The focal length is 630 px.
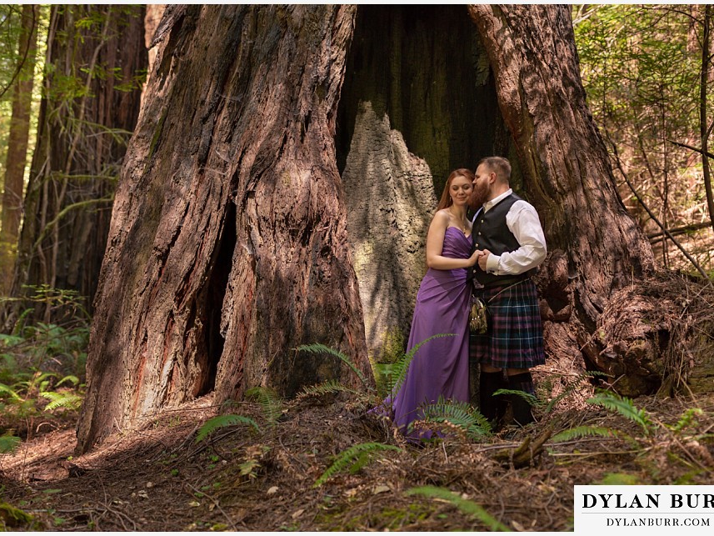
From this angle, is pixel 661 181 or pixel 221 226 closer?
pixel 221 226

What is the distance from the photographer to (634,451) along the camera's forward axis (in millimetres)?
3275

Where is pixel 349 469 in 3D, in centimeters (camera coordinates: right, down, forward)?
(-4, 111, 345)

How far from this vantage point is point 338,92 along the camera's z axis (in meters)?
5.33

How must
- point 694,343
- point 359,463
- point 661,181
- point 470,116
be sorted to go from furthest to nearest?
point 661,181 > point 470,116 > point 694,343 > point 359,463

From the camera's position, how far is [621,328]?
16.6ft

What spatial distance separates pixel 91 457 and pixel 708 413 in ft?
13.7

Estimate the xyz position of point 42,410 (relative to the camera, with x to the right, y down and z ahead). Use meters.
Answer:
(-3.48, 1.58, 6.85)

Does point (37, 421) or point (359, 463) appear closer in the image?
point (359, 463)

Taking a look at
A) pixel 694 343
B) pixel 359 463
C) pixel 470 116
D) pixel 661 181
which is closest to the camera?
pixel 359 463

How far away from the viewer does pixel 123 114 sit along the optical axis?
10.1m

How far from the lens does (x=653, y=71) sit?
22.2 ft

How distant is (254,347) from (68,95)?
19.7 ft

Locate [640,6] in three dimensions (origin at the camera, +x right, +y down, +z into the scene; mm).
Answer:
(3306, -3056, 7421)

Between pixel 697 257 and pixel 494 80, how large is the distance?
10.2 feet

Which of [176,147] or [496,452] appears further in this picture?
[176,147]

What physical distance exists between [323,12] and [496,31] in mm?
1497

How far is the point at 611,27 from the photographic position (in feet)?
24.8

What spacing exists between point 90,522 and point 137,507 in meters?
0.26

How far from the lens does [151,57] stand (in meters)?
9.34

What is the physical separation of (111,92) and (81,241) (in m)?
2.45

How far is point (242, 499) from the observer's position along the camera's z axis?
137 inches

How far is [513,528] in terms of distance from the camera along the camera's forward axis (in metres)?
2.79
